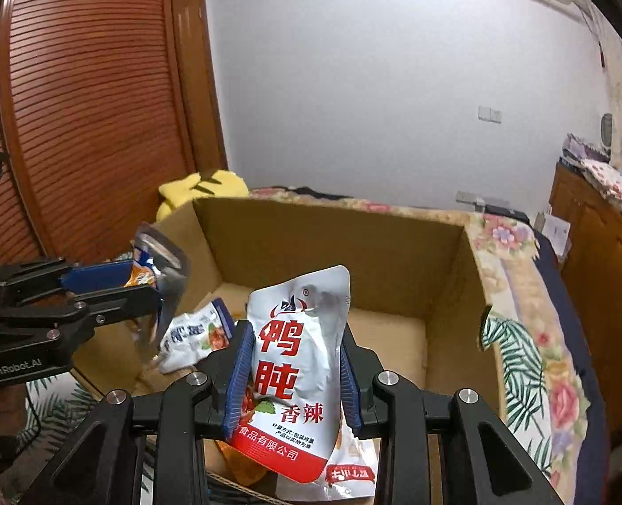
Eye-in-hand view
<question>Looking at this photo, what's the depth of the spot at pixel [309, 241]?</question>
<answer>28.8cm.</answer>
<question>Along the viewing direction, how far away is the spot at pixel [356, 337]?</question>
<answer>28.1cm.</answer>
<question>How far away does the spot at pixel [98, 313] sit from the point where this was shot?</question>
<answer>11.0cm.</answer>
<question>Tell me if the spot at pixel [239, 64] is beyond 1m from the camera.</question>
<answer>Yes.</answer>
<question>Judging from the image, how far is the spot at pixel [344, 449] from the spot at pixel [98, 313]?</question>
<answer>18.6cm.</answer>
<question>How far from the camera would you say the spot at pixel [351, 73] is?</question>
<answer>146.0cm.</answer>
